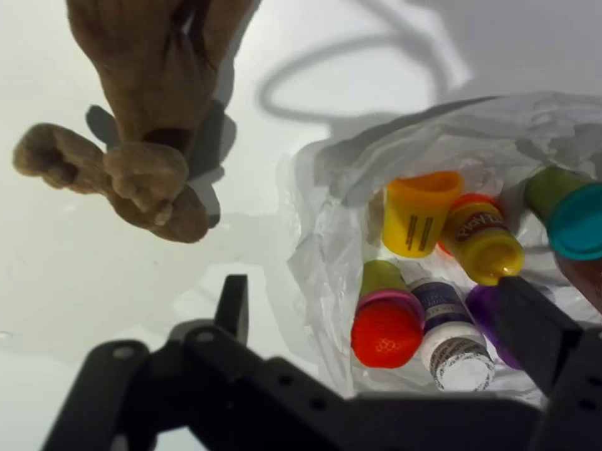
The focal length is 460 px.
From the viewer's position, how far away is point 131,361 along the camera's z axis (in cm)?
10.2

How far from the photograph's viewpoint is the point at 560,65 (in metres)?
0.301

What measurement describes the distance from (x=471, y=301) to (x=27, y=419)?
459mm

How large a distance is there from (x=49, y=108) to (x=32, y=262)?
138mm

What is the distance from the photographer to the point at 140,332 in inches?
16.18

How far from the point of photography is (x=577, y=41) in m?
0.294

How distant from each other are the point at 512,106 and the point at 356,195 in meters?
0.125

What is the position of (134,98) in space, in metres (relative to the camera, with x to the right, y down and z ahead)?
(-0.089, -0.068, 0.244)

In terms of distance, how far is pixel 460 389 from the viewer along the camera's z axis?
31.2 centimetres

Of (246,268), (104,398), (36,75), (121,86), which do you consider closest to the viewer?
(104,398)

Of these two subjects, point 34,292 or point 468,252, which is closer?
point 468,252

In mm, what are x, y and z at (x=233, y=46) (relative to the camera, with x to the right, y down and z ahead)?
(-44, -115, 295)

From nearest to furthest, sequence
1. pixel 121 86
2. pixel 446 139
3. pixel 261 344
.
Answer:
pixel 121 86 < pixel 446 139 < pixel 261 344

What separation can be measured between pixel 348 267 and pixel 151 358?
19.0 centimetres

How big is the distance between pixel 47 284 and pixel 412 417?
0.383 m

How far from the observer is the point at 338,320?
0.293m

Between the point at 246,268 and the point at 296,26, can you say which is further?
the point at 246,268

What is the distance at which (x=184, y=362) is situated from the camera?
110mm

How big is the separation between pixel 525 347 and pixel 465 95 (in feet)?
0.698

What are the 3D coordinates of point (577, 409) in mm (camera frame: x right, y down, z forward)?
(50, 33, 85)

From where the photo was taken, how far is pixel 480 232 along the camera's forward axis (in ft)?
0.967

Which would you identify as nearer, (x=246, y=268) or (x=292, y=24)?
(x=292, y=24)

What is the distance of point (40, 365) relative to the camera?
436 mm
